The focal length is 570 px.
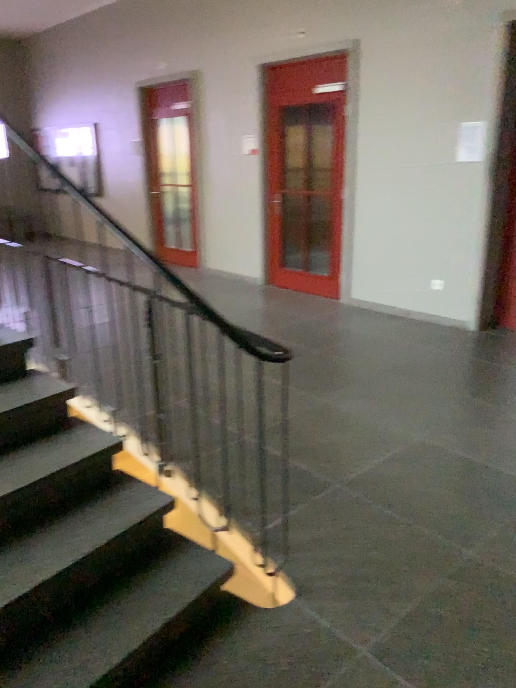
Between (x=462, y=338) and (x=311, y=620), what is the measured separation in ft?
10.9

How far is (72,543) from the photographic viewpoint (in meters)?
1.91

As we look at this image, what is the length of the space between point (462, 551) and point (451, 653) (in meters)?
0.52

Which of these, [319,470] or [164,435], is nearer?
[319,470]

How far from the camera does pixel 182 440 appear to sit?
10.2 ft

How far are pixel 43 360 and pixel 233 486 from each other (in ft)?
6.69

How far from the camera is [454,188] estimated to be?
491 centimetres

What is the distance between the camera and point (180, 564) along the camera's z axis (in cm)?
201

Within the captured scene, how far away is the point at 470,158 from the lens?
477cm

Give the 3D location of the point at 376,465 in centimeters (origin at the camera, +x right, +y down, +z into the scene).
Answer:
(61, 65, 289)

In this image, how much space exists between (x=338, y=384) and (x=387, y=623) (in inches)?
81.7

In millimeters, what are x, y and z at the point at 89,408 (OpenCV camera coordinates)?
(-1091, 468, 3682)

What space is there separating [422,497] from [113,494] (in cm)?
138

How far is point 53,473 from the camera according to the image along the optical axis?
6.59 feet

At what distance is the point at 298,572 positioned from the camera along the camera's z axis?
7.09ft

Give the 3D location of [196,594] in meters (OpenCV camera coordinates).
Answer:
(-0.20, 0.86, 1.90)

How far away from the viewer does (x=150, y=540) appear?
6.93 feet

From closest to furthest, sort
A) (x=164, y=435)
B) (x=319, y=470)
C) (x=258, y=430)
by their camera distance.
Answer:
1. (x=258, y=430)
2. (x=319, y=470)
3. (x=164, y=435)

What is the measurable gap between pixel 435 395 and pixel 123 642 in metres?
2.58

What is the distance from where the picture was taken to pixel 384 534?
236 centimetres

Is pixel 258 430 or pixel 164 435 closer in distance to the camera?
pixel 258 430

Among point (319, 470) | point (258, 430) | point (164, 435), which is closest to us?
point (258, 430)
